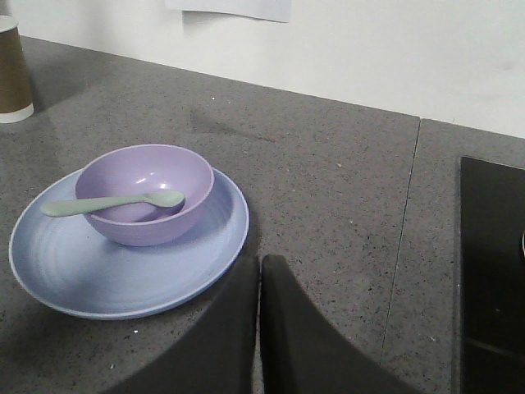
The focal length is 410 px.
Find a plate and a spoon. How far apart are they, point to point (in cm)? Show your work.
Plate: pixel (84, 275), depth ≈ 36.6 cm
Spoon: pixel (165, 199), depth ≈ 44.1 cm
Gap in the image plane ≈ 8.4 cm
Depth gap = 44.1 - 36.6 = 7.5 cm
Total distance = √(gap in the image plane² + depth gap²) = √(8.4² + 7.5²) = 11.3 cm
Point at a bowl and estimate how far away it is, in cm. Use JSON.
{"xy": [152, 167], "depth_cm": 45.7}
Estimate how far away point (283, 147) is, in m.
0.56
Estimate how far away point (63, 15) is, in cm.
80.2
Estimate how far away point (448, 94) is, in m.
0.62
